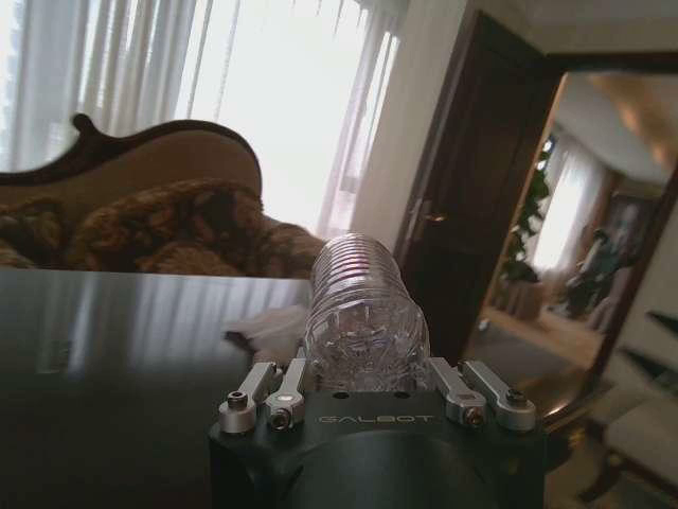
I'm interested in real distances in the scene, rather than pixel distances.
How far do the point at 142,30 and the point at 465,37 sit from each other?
163.7 centimetres

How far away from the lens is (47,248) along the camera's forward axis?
1.327 meters

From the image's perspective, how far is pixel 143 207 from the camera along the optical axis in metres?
1.498

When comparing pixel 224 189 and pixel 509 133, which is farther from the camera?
pixel 509 133

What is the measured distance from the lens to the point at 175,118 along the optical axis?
227.1cm

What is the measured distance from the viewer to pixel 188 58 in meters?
2.237

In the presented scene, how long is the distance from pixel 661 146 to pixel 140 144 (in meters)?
2.584

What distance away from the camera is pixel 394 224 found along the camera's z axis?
2.456 m

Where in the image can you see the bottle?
(363, 323)

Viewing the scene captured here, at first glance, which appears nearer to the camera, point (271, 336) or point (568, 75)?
point (271, 336)

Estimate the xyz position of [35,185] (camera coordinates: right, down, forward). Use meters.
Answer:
(-1.066, -0.262, 1.453)

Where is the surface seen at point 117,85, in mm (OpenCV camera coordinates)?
(-1100, -861, 2048)

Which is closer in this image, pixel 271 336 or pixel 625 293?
pixel 271 336

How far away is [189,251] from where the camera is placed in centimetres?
150.9

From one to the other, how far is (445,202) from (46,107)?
6.670 ft

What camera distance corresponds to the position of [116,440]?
0.272 meters

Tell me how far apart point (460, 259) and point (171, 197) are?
5.639 ft

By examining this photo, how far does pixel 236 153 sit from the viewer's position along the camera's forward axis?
188.6 centimetres
